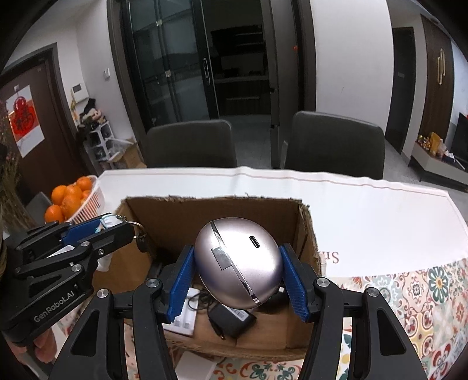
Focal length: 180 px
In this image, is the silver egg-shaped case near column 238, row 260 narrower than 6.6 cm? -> Yes.
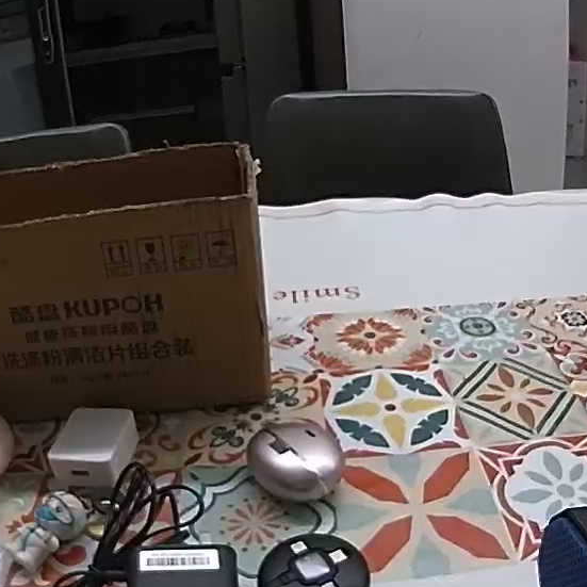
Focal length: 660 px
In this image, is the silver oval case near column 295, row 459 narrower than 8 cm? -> Yes.
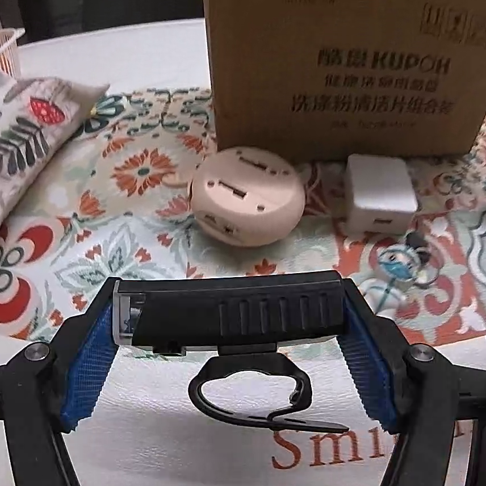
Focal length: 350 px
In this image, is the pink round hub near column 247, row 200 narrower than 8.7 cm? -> Yes.
